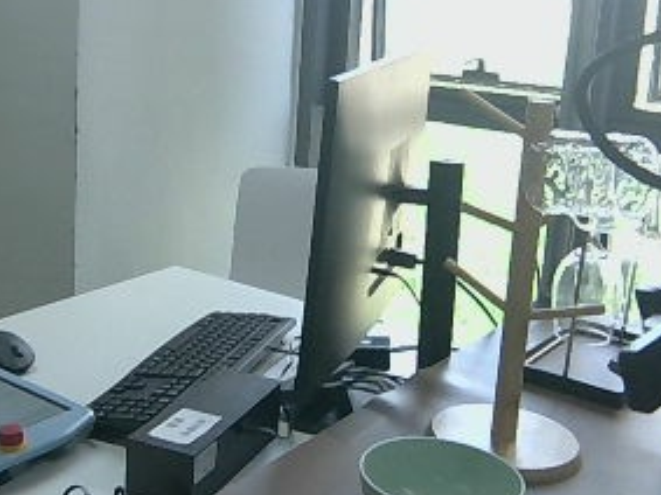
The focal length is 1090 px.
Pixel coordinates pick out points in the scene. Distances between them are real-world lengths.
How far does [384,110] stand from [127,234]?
1.432 m

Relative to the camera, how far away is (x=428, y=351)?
1322mm

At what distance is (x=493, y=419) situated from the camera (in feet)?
3.551

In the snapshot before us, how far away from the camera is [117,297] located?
169.6 cm

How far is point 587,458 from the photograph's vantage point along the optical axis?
109.8cm

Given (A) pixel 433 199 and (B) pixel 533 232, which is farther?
(A) pixel 433 199

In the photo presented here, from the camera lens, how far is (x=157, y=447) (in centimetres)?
108.7

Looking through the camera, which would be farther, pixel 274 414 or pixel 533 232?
pixel 274 414

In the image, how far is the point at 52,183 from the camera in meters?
2.349

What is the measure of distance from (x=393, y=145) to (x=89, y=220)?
1.289 m

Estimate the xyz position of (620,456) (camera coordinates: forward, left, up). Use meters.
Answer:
(1.112, -0.286, -0.207)

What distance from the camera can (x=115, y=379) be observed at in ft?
4.526

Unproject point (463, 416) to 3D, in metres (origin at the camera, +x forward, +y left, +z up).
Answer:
(1.133, -0.135, -0.173)

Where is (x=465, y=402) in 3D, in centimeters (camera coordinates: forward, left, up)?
(119.2, -14.5, -16.7)

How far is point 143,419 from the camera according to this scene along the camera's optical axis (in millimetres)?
1228

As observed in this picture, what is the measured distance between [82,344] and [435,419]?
0.582m

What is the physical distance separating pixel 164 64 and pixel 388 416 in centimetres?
160.0

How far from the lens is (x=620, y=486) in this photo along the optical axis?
104.8 centimetres

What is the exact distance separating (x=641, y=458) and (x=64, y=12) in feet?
5.267

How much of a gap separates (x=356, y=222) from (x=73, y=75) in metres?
1.314
